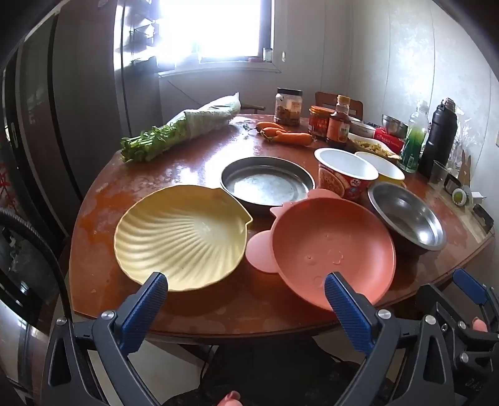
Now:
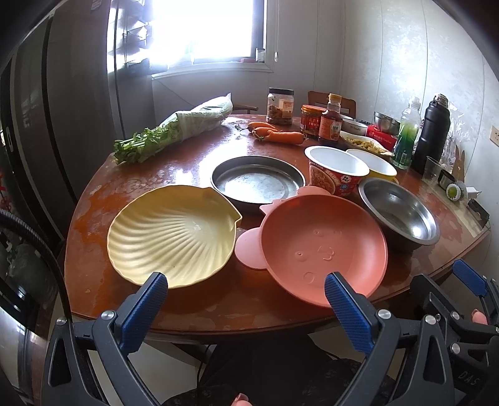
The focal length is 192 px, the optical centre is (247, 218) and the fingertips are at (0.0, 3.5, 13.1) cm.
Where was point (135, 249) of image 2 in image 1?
[143, 250]
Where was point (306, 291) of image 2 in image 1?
[316, 295]
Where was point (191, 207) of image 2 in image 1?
[201, 208]
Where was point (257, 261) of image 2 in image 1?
[268, 264]
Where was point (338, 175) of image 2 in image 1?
[348, 178]
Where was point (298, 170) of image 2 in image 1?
[307, 173]
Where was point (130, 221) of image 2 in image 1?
[137, 220]
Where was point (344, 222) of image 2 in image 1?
[354, 226]
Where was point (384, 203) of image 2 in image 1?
[392, 208]
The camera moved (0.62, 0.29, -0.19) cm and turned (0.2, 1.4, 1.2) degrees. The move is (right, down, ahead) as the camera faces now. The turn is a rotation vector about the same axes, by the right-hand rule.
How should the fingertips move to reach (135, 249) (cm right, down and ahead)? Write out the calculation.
In image 1: (143, 250)
Lens distortion: too large to triangulate
Estimated depth ≈ 17.7 cm
Right of the camera ≈ -12.0 cm
Down from the camera ≈ 3.3 cm
From the fingertips = (right, down, depth) − fingertips = (-12.0, 3.3, 17.7) − (0.0, 3.5, 13.1) = (-12.0, -0.2, 4.6) cm
Is that point where the fingertips would close? no
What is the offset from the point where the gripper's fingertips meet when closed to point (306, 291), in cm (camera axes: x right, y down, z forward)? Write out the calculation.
In image 1: (316, 295)
Lens distortion: too large to triangulate
Estimated depth ≈ 15.1 cm
Right of the camera ≈ 5.0 cm
Down from the camera ≈ 6.2 cm
From the fingertips = (right, down, depth) − fingertips = (5.0, 6.2, 15.1) − (0.0, 3.5, 13.1) = (5.0, 2.7, 2.0) cm
Is that point where the fingertips would close? no
